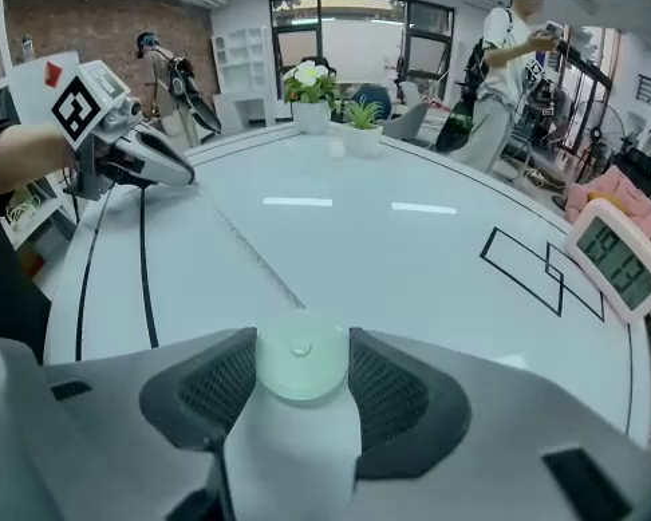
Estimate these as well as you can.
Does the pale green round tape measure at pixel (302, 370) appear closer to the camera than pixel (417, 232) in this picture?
Yep.
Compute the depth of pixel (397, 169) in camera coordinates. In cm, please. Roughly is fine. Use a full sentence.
Pixel (397, 169) has a depth from the camera of 28 cm.
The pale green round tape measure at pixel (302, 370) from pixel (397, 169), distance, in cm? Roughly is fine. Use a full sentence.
As the crow flies, the pale green round tape measure at pixel (302, 370) to pixel (397, 169) is 29 cm.
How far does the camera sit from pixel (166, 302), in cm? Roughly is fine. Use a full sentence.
Relative to the camera, pixel (166, 302) sits at a depth of 13 cm.
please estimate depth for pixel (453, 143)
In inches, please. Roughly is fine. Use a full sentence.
From where the picture was taken, pixel (453, 143) is about 46 in away.
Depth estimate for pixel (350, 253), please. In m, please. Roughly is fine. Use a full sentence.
The camera sees pixel (350, 253) at a depth of 0.17 m.
